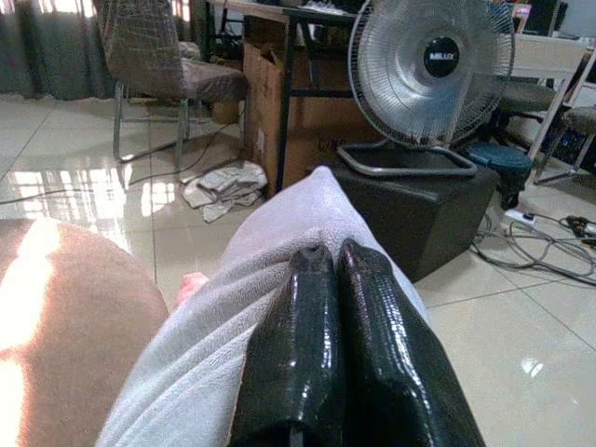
So how far away from us is the fan at <430, 84> in this picture? Roughly is fine.
Answer: The depth of the fan at <430, 84> is 968 millimetres.
How far off is the spot at pixel <451, 173> from whoever took this picture? Roughly is fine.
Answer: From where the picture was taken, the spot at pixel <451, 173> is about 1061 millimetres away.
Taking depth into account, what's the distance between the spot at pixel <451, 173> and the spot at pixel <371, 243>? Roughly is fine.
Answer: From the spot at pixel <451, 173> to the spot at pixel <371, 243> it is 1045 millimetres.
